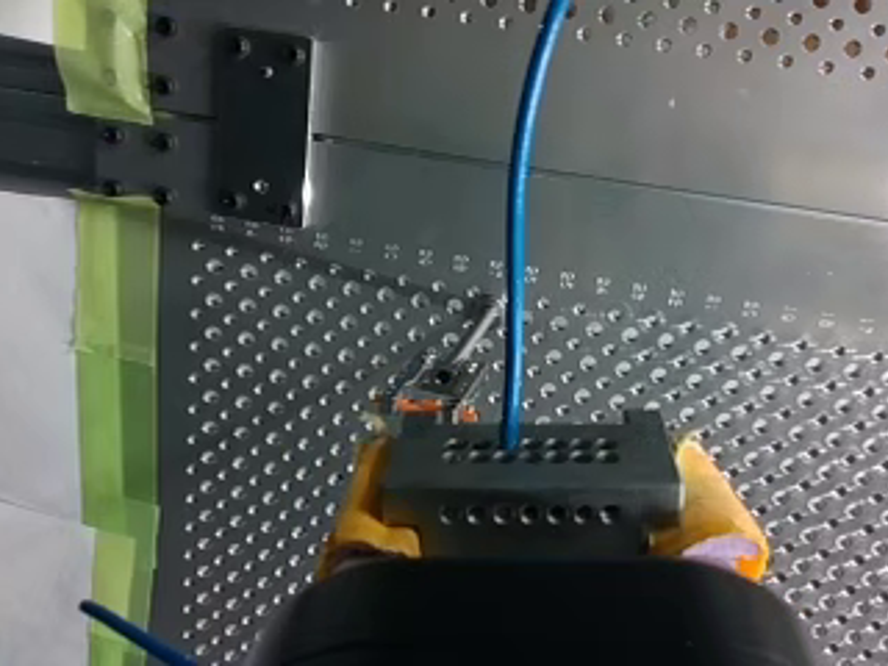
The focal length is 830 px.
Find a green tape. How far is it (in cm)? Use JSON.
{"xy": [109, 81], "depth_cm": 45.4}
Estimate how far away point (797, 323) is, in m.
0.450
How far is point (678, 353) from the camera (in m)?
0.463
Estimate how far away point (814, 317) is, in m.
0.448
